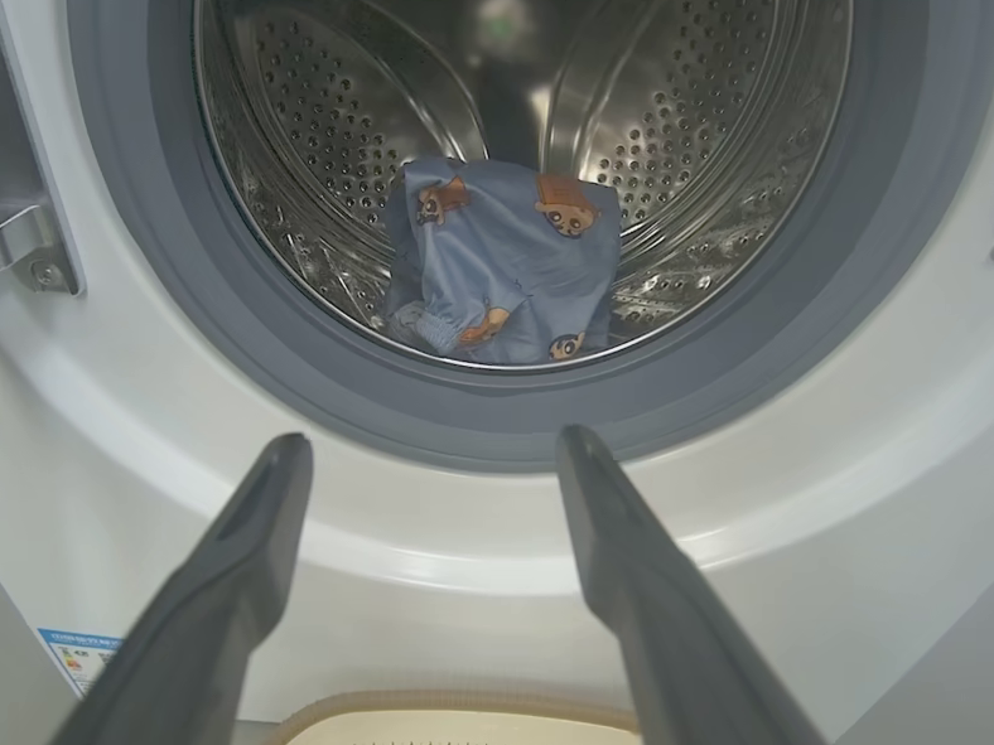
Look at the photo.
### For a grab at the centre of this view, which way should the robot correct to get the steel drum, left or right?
Right

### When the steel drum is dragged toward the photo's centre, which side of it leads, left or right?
Left

